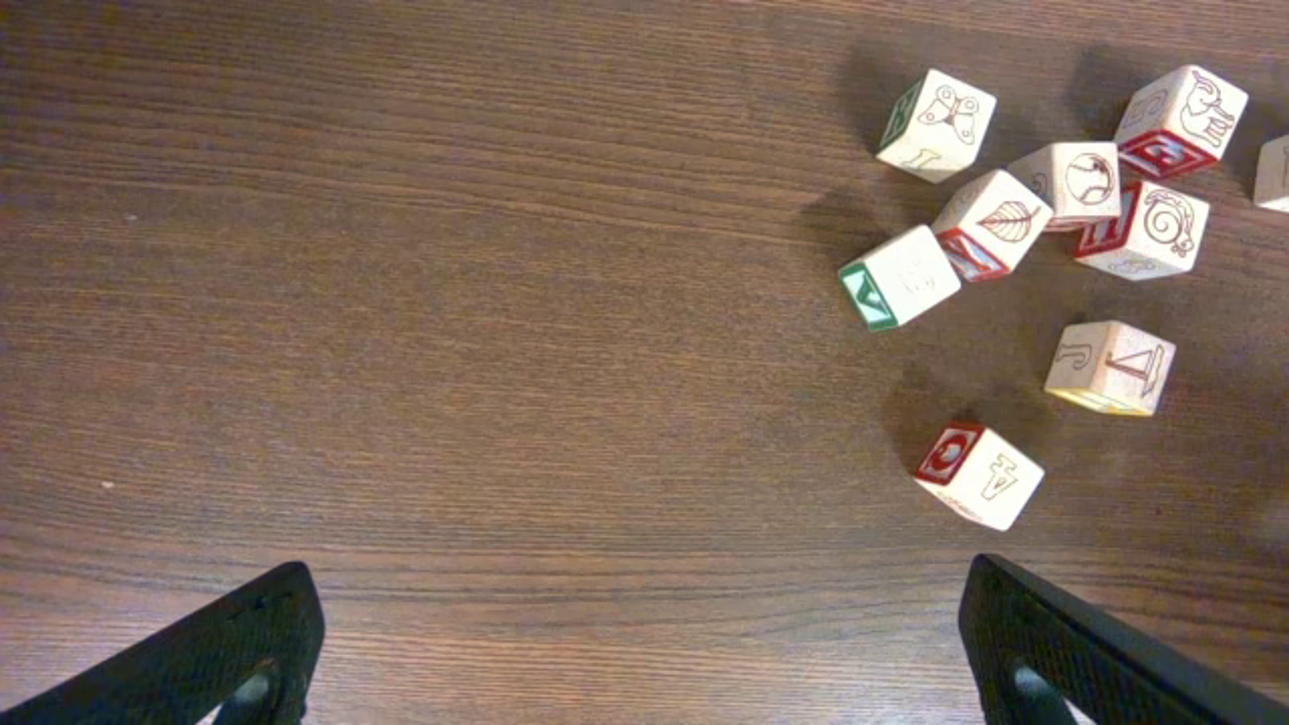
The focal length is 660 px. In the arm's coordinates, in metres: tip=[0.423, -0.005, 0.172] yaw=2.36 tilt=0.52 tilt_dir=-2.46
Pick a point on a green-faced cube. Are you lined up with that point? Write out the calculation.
Green-faced cube: pixel (901, 280)
Spot straight below the gripper: (615, 472)
Offset right in the image ~ 0.110 m
Offset up in the image ~ 0.078 m
Image right, in the arm's axes = (cos(yaw), sin(yaw)) = (cos(2.36), sin(2.36)) = (-0.710, 0.704)
Image up, in the arm's axes = (-sin(yaw), cos(yaw)) = (-0.704, -0.710)
Move = offset right * image right + offset up * image up = 0.110 * (-0.710, 0.704) + 0.078 * (-0.704, -0.710) = (-0.133, 0.022) m
Target = tip + move = (0.423, -0.005) + (-0.133, 0.022) = (0.290, 0.017) m
Distance to move = sqrt((-0.133)**2 + 0.022**2) = 0.135 m
Lined up (within 0.02 m)? 0.135 >= 0.02, so no
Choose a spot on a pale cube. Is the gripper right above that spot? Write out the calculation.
Pale cube: pixel (977, 474)
Spot straight below the gripper: (615, 472)
Offset right in the image ~ 0.141 m
Offset up in the image ~ 0.004 m
Image right, in the arm's axes = (cos(yaw), sin(yaw)) = (cos(2.36), sin(2.36)) = (-0.710, 0.704)
Image up, in the arm's axes = (-sin(yaw), cos(yaw)) = (-0.704, -0.710)
Move = offset right * image right + offset up * image up = 0.141 * (-0.710, 0.704) + 0.004 * (-0.704, -0.710) = (-0.103, 0.096) m
Target = tip + move = (0.423, -0.005) + (-0.103, 0.096) = (0.320, 0.091) m
Distance to move = sqrt((-0.103)**2 + 0.096**2) = 0.141 m
Lined up (within 0.02 m)? 0.141 >= 0.02, so no
